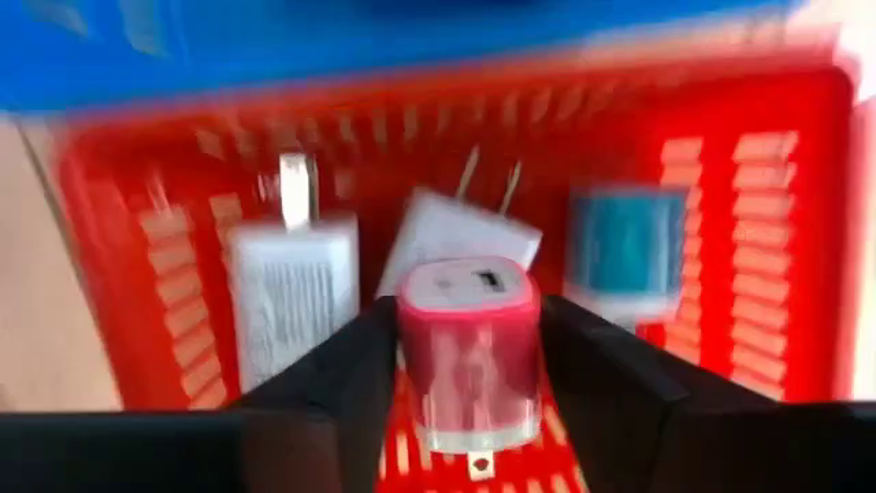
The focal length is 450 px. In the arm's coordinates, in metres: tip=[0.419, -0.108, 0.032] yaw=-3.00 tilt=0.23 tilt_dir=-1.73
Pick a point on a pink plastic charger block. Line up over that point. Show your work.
Pink plastic charger block: pixel (466, 344)
Spot straight below the gripper: (478, 319)
Offset right in the picture ≈ -0.006 m
Offset up in the picture ≈ 0.002 m
Picture right, in the arm's axes = (cos(yaw), sin(yaw)) = (cos(-3.00), sin(-3.00)) = (-0.990, -0.141)
Picture up, in the arm's axes = (-sin(yaw), cos(yaw)) = (0.141, -0.990)
Move = offset right · picture right + offset up · picture up = -0.006 · (-0.990, -0.141) + 0.002 · (0.141, -0.990) = (0.006, -0.001) m
Goal = tip + move = (0.419, -0.108) + (0.006, -0.001) = (0.425, -0.109) m
Length of the move = √(0.006² + (-0.001)²) = 0.006 m
Already lined up (within 0.02 m)? 0.006 < 0.02, so yes
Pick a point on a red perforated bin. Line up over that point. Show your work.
Red perforated bin: pixel (787, 206)
Spot straight below the gripper: (478, 319)
Offset right in the picture ≈ 0.073 m
Offset up in the picture ≈ 0.028 m
Picture right, in the arm's axes = (cos(yaw), sin(yaw)) = (cos(-3.00), sin(-3.00)) = (-0.990, -0.141)
Picture up, in the arm's axes = (-sin(yaw), cos(yaw)) = (0.141, -0.990)
Move = offset right · picture right + offset up · picture up = 0.073 · (-0.990, -0.141) + 0.028 · (0.141, -0.990) = (-0.068, -0.038) m
Goal = tip + move = (0.419, -0.108) + (-0.068, -0.038) = (0.351, -0.146) m
Length of the move = √((-0.068)² + (-0.038)²) = 0.078 m
Already lined up (within 0.02 m)? 0.078 ≥ 0.02, so no
